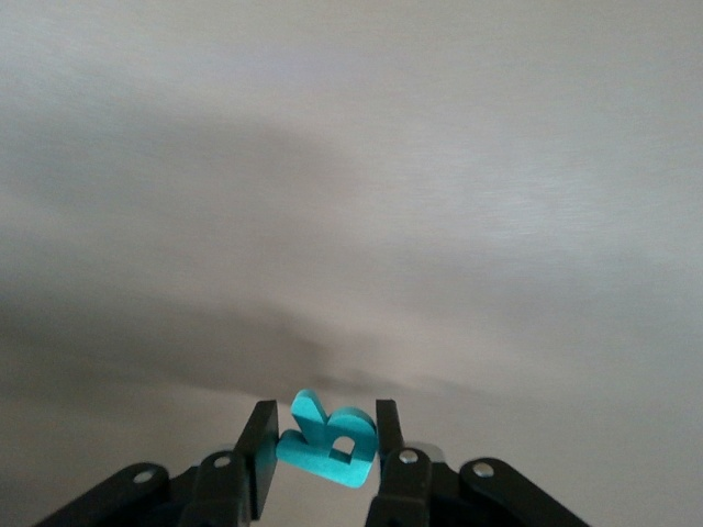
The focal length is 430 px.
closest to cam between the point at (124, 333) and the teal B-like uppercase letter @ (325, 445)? the teal B-like uppercase letter @ (325, 445)
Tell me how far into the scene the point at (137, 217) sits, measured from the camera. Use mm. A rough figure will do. ~180 mm
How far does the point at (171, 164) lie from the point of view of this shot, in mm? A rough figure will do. ~176 mm
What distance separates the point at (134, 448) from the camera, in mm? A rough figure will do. ~201 mm
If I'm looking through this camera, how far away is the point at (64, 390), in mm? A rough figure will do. ~193 mm
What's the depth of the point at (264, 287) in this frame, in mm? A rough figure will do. ~188 mm
